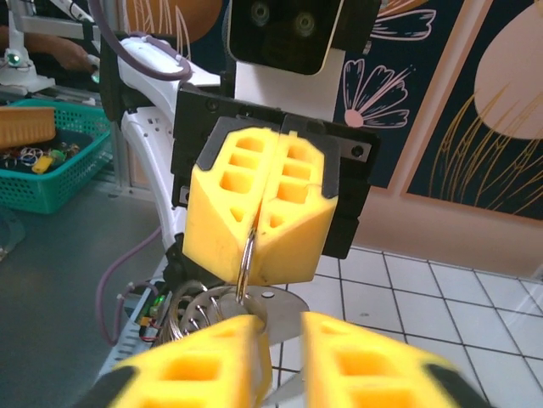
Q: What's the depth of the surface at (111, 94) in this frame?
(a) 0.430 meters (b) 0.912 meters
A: (a) 0.430 meters
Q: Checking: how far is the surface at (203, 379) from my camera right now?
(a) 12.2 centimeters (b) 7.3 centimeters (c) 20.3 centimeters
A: (b) 7.3 centimeters
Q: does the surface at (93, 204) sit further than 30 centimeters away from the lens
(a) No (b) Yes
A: (b) Yes
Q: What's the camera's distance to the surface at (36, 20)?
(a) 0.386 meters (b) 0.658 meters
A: (b) 0.658 meters
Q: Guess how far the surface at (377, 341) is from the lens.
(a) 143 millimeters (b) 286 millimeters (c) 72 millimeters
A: (c) 72 millimeters
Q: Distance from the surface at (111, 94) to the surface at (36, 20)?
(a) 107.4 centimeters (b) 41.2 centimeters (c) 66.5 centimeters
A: (b) 41.2 centimeters
